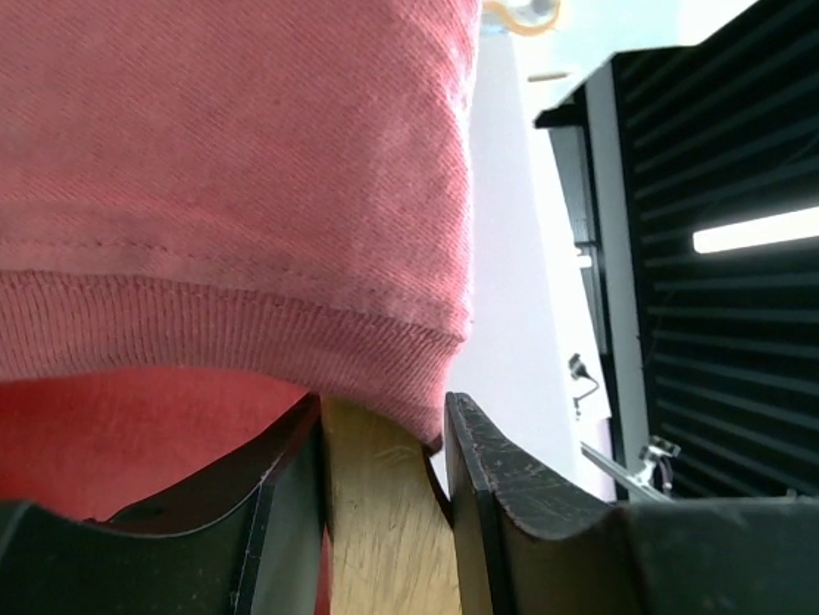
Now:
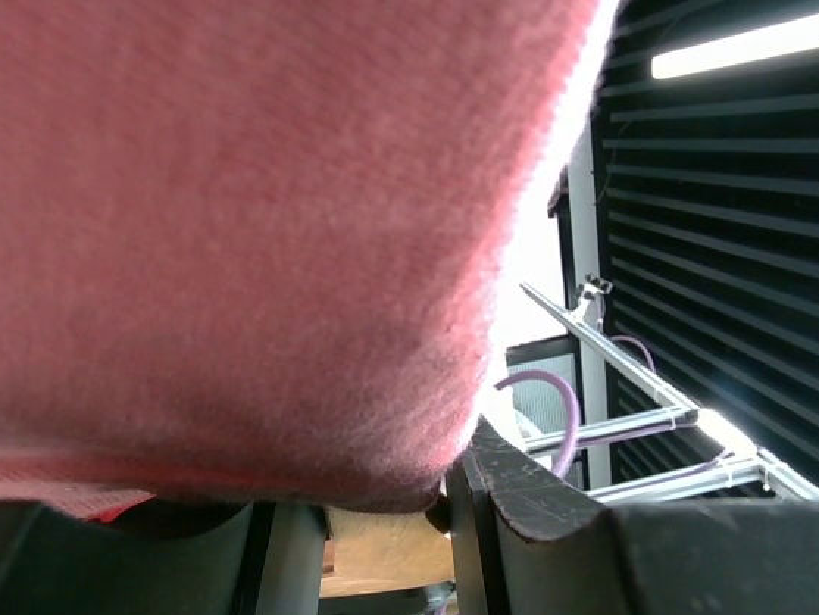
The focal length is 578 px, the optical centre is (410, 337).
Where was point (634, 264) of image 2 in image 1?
[686, 430]
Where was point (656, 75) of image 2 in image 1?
[699, 249]
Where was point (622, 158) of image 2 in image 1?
[669, 324]
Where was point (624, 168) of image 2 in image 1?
[671, 334]
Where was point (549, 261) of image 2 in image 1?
[596, 423]
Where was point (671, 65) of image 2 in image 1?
[713, 240]
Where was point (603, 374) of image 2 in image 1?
hidden
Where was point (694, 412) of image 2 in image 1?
hidden
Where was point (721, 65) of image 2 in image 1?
[764, 241]
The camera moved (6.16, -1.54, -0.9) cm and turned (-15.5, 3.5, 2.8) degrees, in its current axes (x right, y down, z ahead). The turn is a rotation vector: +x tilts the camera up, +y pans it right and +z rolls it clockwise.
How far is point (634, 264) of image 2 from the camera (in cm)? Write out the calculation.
Match in image 1: (686, 430)
Lens distortion: small
Corrected for the turn = (686, 430) rotated by (15.5, -3.5, -2.8) degrees = (643, 260)
Disparity in x = 643 − 634 = 9 px, too small to triangulate
Depth by eye ≈ 362.8 cm
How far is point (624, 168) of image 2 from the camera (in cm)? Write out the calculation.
Match in image 1: (671, 334)
Lens distortion: small
Corrected for the turn = (671, 334) rotated by (15.5, -3.5, -2.8) degrees = (635, 163)
Disparity in x = 635 − 624 = 11 px
Pixels from centre = 635 − 410 = 225 px
Depth = (focal length × move right − pixels from centre × move ahead) ÷ disparity = (578 × 6.16 − 225 × (-0.9)) ÷ 11 = (3560.48 − (-202.5)) ÷ 11 = 3762.98 ÷ 11 = 342.1 cm
